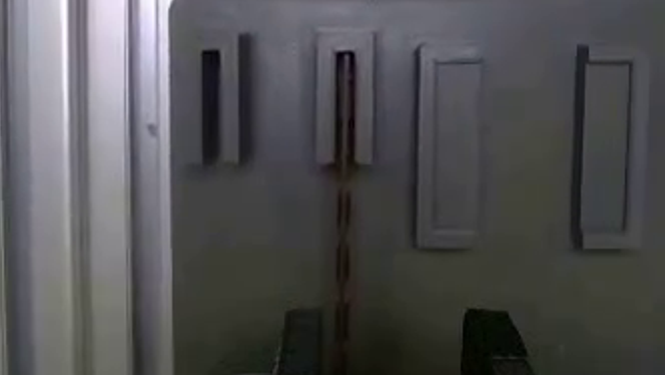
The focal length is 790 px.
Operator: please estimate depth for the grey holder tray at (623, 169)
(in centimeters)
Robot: 22.6 cm, roughly.
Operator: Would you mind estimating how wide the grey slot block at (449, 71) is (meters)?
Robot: Maybe 0.018 m.
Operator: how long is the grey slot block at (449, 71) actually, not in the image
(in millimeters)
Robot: It's 58 mm long.
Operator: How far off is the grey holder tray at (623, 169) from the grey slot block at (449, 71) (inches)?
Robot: Estimated: 2.3 in.
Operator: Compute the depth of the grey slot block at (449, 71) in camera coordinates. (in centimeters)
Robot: I'd estimate 22.4 cm.
